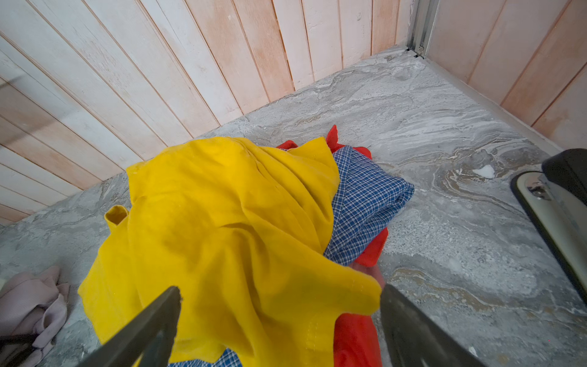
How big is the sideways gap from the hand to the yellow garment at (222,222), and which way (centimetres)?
left by 4 cm

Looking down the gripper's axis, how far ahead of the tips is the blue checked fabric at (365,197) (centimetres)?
13 cm

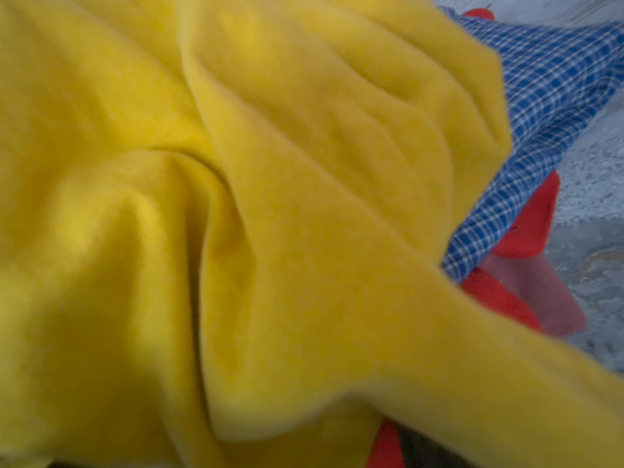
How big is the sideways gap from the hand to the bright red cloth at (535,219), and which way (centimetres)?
right by 12 cm

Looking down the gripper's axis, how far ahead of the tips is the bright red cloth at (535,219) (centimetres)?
5 cm

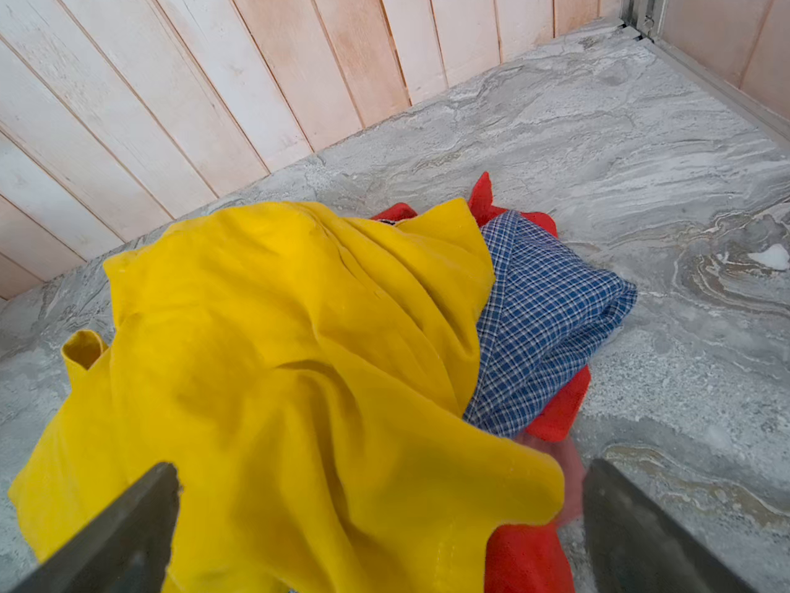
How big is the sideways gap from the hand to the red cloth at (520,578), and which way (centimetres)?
right by 7 cm

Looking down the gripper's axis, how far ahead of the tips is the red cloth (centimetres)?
4 cm

